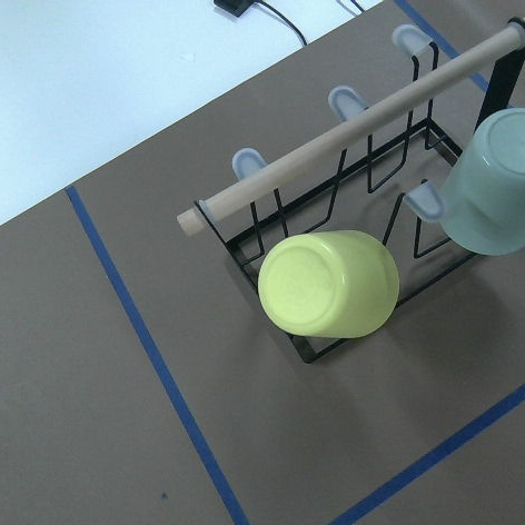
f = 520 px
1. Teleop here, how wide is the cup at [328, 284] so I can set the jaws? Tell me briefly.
The true width of the cup at [328, 284] is 6.2 cm.
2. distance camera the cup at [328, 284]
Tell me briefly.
Relative to the camera, the cup at [328, 284] sits at a depth of 29.2 cm.
